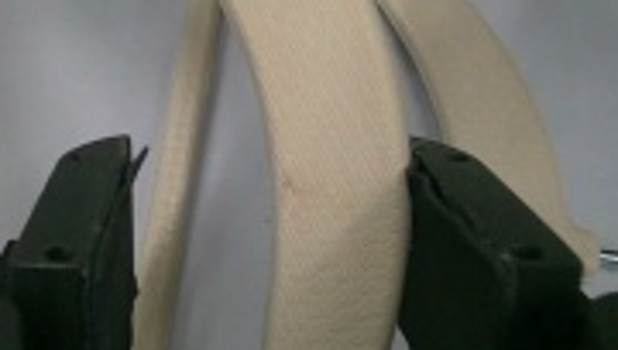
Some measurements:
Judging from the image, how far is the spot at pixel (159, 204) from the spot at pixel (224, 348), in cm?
approx 3 centimetres

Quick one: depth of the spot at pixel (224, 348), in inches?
The depth is 5 inches.

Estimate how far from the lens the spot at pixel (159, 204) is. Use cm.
Its depth is about 13 centimetres.

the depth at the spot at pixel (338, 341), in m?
0.08 metres or so.

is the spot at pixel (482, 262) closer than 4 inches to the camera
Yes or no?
yes

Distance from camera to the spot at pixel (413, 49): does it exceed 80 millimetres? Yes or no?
yes

